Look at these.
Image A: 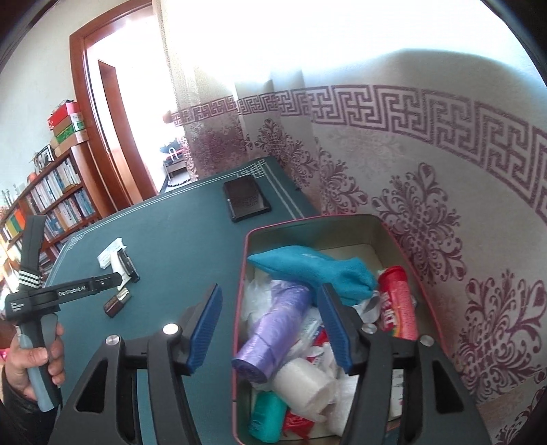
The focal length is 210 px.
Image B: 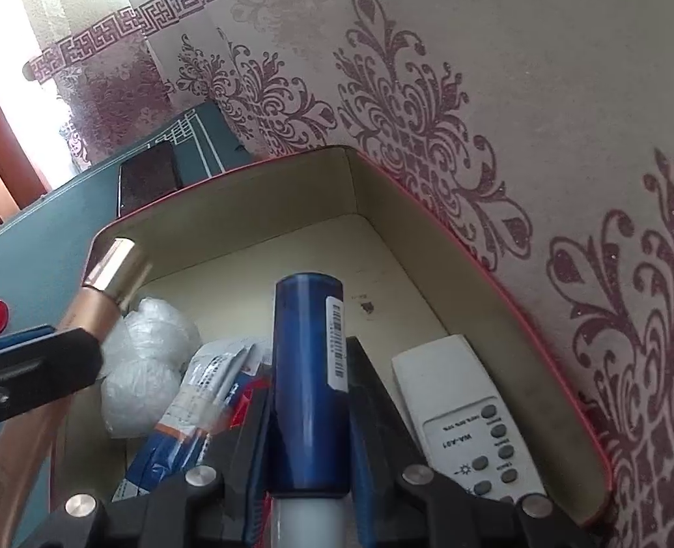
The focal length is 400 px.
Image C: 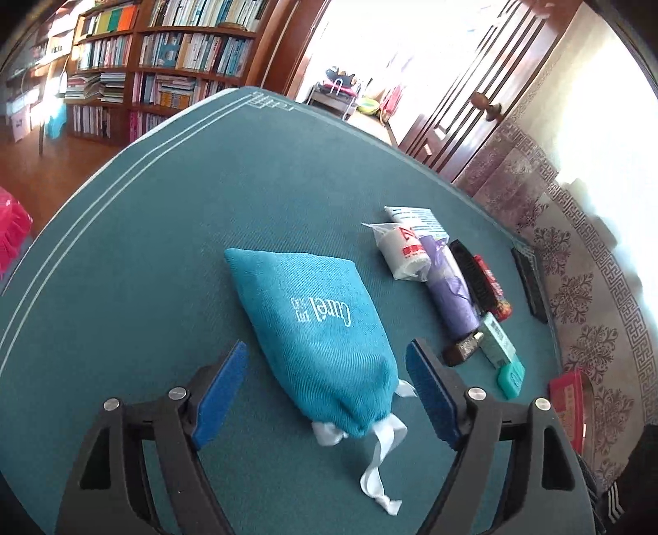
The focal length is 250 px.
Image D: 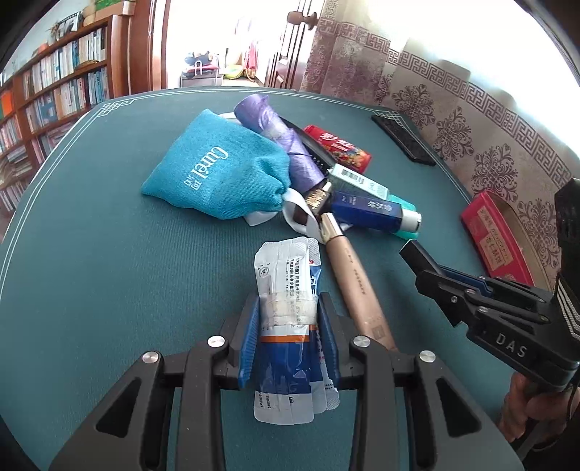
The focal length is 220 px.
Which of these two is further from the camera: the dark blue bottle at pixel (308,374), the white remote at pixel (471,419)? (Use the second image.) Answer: the white remote
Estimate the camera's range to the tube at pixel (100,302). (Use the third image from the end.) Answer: ~12.0cm
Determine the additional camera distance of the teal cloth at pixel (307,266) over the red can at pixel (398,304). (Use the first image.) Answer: ~4.8cm
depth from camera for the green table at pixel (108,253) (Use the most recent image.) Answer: ~14.2cm
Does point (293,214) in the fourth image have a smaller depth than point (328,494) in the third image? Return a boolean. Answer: false
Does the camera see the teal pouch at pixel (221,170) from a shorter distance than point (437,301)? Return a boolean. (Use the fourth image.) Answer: false
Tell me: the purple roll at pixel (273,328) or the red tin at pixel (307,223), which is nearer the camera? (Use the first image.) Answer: the purple roll
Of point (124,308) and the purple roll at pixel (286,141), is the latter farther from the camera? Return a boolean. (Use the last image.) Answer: true
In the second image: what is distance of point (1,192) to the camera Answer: ~124.2cm
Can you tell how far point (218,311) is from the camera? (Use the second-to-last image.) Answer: ~15.8cm
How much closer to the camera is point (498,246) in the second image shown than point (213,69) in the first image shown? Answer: 30.9cm
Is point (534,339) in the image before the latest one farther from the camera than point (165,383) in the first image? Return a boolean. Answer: true
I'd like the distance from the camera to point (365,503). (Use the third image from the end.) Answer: ~7.3cm
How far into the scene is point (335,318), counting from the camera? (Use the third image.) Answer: ~14.4cm
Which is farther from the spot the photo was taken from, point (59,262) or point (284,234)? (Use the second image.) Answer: point (59,262)
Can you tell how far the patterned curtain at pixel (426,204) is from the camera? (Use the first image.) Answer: ~16.7cm
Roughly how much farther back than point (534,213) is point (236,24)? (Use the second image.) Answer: ~10.9cm
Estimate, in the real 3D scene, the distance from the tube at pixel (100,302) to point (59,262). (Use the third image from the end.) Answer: ~30.6cm
